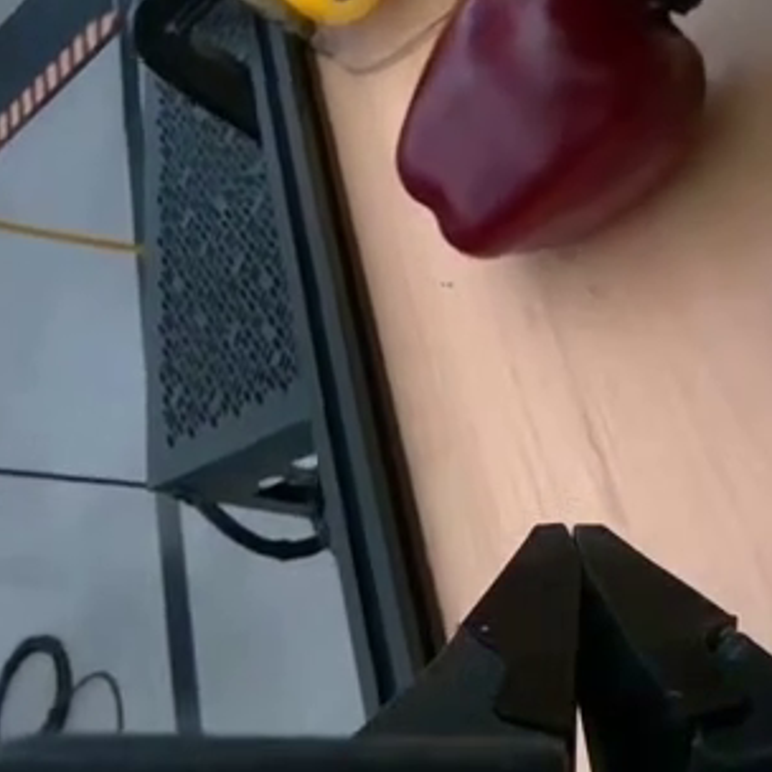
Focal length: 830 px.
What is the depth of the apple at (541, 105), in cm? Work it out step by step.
True size ≈ 8.0 cm
Opposite edges: (416, 200), (666, 12)
Size in the image = √((666 − 416)² + (200 − 12)²) = 313 px
Distance from the camera = focal length × true size / size in the image = 830 × 8.0 / 313 = 21.2 cm
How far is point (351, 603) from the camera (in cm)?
24.1
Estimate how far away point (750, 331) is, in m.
0.21
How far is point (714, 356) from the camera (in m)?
0.22
